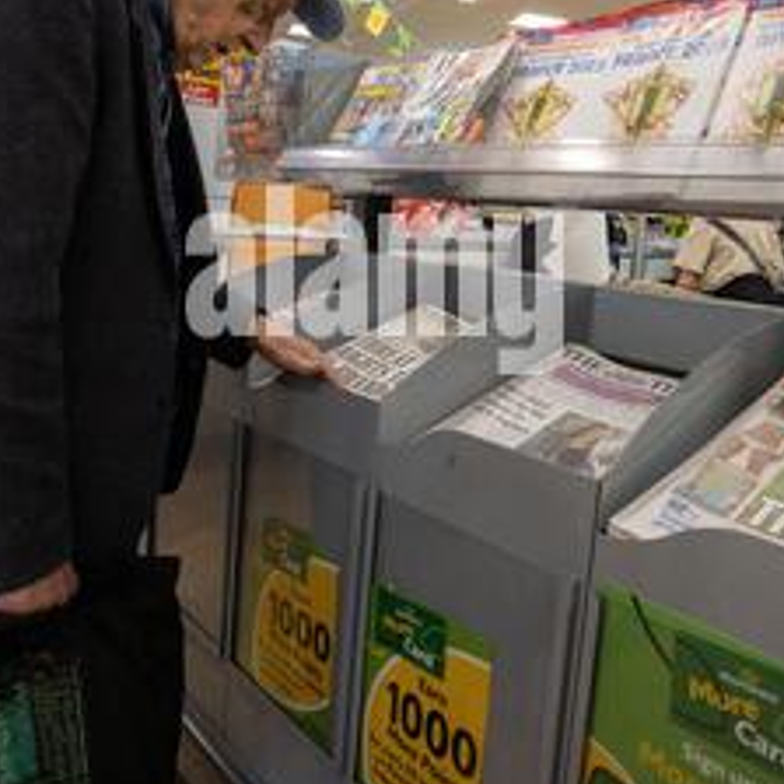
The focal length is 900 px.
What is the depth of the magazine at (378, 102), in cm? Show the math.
Endpoints: (328, 140), (418, 61)
Physical span ≈ 26.3 cm
Span in pixels = sqrt((418 - 328)^2 + (140 - 61)^2) = 120 px
Distance = focal length * physical span / span in pixels = 900 * 26.3 / 120 = 197.2 cm
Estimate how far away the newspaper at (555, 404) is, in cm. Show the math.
Endpoints: (435, 429), (677, 382)
Physical span ≈ 35.1 cm
Span in pixels = sqrt((677 - 435)^2 + (429 - 382)^2) = 247 px
Distance = focal length * physical span / span in pixels = 900 * 35.1 / 247 = 127.9 cm
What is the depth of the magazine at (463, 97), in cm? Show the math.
Endpoints: (399, 142), (515, 39)
Physical span ≈ 29.8 cm
Span in pixels = sqrt((515 - 399)^2 + (142 - 39)^2) = 155 px
Distance = focal length * physical span / span in pixels = 900 * 29.8 / 155 = 173.0 cm
